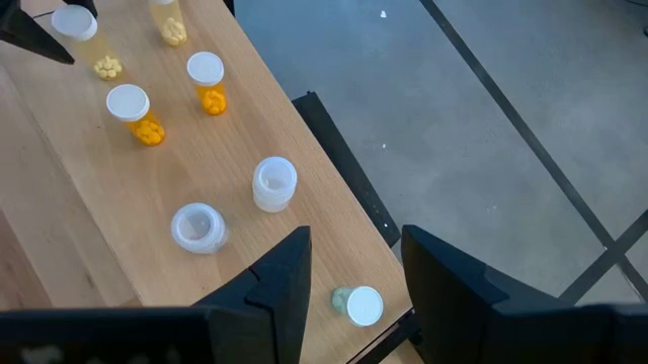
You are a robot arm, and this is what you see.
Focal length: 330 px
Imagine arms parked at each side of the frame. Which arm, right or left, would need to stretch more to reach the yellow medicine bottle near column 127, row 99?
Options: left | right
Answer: right
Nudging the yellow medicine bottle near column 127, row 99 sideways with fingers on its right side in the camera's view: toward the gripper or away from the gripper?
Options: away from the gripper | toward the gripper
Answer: away from the gripper
